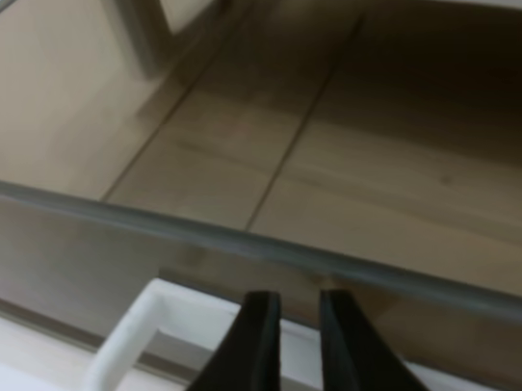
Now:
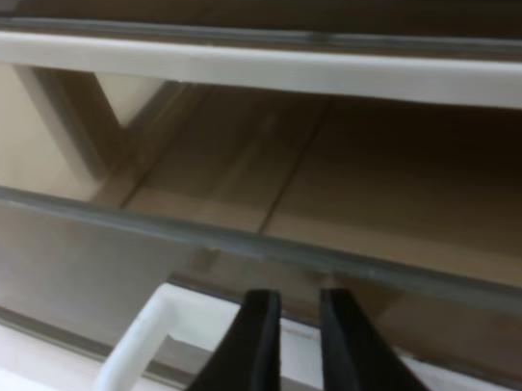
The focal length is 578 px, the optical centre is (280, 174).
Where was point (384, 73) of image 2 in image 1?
out of view
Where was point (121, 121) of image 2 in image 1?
[170, 30]
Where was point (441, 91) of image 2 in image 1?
out of view
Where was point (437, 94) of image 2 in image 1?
out of view
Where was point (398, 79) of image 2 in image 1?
out of view
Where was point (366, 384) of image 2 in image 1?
on the gripper
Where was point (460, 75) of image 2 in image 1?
out of view
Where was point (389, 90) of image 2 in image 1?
out of view
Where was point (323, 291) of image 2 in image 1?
on the gripper
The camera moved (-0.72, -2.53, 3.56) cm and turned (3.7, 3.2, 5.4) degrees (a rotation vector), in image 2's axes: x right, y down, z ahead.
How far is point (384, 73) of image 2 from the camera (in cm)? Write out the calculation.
Same point in image 1: out of view, so can't triangulate
Depth by eye ~ 13.0 cm
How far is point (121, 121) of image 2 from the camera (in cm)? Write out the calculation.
Same point in image 1: (170, 30)
Lens distortion: small
Corrected for the turn = (170, 30) rotated by (-3.7, -3.2, -5.4) degrees = (127, 80)
Disparity in y = 80 - 121 = -41 px
Pixels from centre = 80 - 174 = -94 px
Depth = (focal length * move down - pixels from centre * move ahead) / disparity = (578 * (-2.53) - (-94) * 3.56) / (-41) = (-1462.34 - (-334.64)) / (-41) = -1127.7 / (-41) = 27.5 cm
